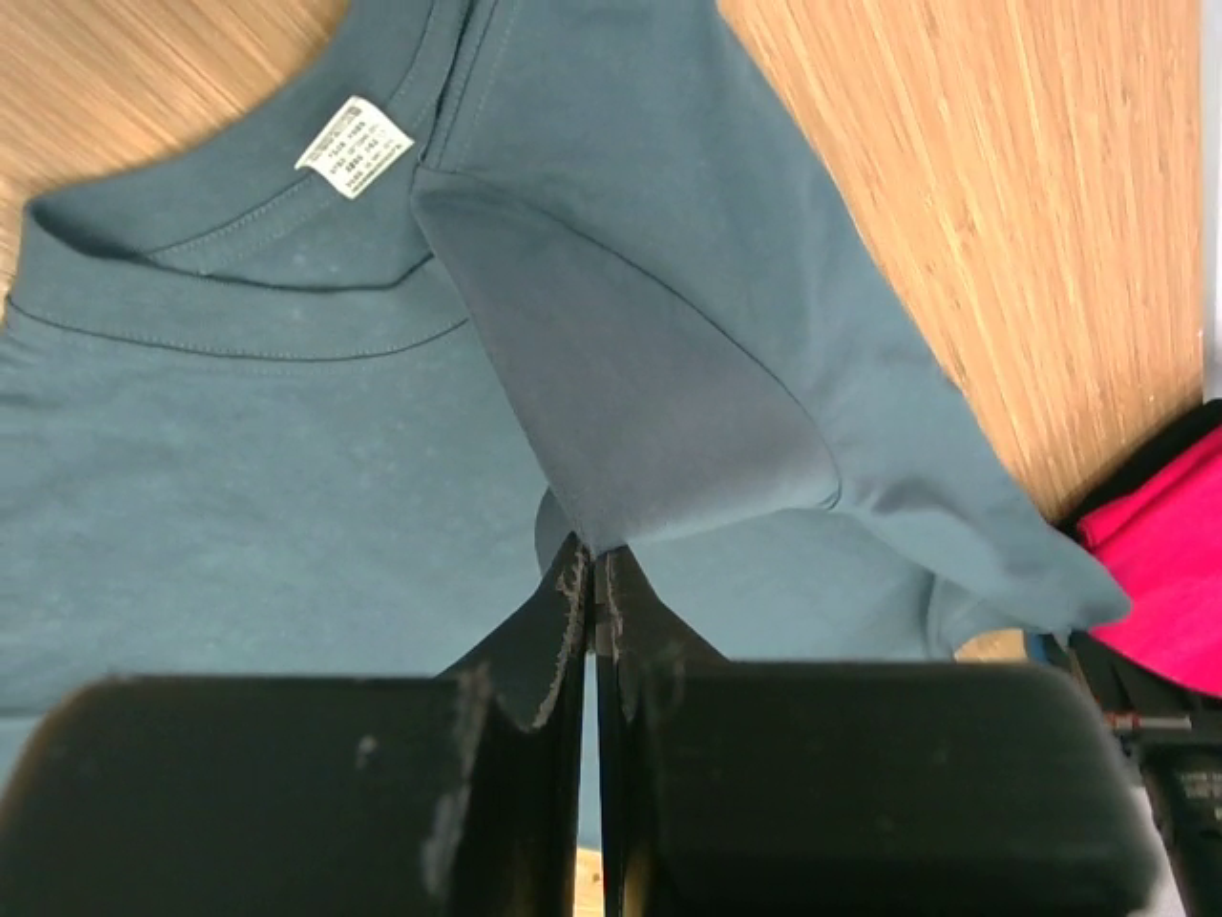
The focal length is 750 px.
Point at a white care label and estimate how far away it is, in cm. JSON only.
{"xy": [358, 144], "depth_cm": 22.1}
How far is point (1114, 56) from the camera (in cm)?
36.1
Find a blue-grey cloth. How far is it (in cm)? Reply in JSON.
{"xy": [294, 405], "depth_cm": 25.4}
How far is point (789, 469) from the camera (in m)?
0.266
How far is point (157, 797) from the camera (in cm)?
3.0
